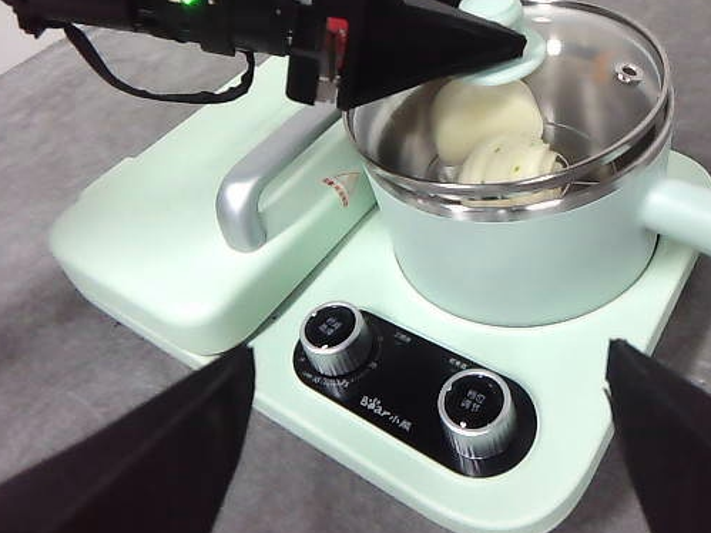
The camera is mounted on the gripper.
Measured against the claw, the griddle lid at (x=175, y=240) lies left.
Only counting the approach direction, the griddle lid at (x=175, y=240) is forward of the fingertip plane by 23.7 cm.
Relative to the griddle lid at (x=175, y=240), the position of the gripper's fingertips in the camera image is lower.
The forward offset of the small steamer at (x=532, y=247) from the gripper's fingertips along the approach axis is 15.8 cm.
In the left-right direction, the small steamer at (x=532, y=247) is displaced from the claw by 4.6 cm to the right.
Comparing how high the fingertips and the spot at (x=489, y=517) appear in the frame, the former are higher.
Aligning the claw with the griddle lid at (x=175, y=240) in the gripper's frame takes 14.7 cm to the left and 8.0 cm down.
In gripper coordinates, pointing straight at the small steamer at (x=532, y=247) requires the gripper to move down.
